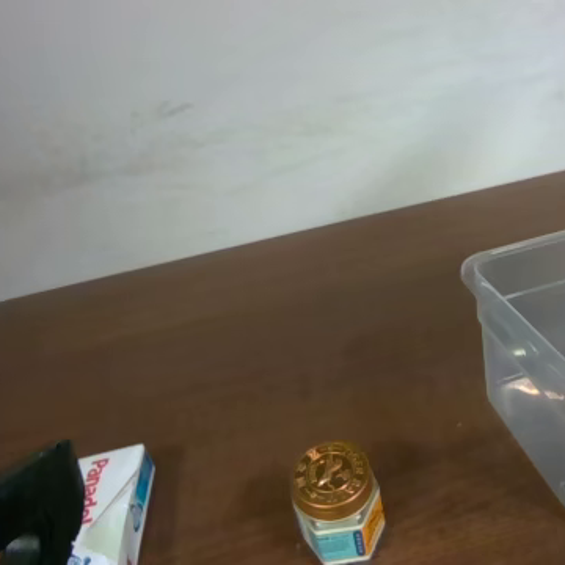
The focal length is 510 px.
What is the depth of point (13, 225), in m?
0.57
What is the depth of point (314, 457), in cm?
25.1
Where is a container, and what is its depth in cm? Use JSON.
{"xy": [336, 488], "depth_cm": 23.6}
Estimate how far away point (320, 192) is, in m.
0.62
